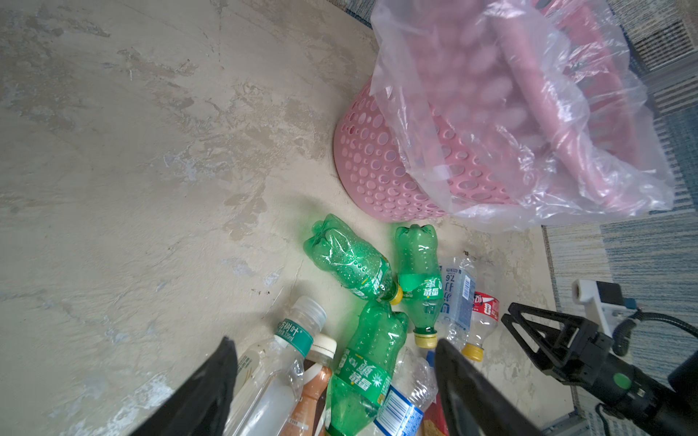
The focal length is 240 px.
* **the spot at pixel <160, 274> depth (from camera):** 24.3 cm
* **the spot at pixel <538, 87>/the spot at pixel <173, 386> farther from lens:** The spot at pixel <173, 386>
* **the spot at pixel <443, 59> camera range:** 17.1 cm
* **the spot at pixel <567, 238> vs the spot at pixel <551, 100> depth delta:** 52.0 cm
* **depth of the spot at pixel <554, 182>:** 15.8 cm
